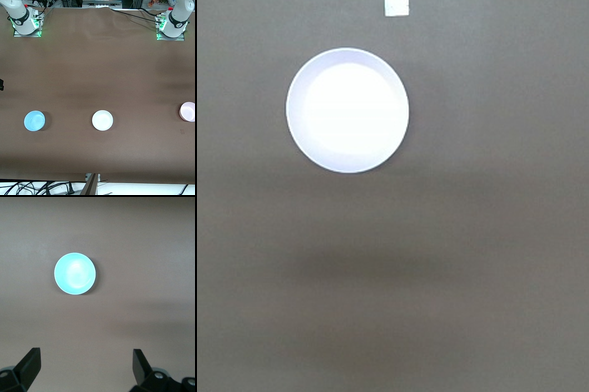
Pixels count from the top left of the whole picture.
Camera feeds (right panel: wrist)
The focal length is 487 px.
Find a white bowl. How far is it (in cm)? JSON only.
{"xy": [347, 109], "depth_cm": 51.0}
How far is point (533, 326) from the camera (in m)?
0.58
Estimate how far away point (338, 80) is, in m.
0.50
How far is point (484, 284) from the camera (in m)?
0.57
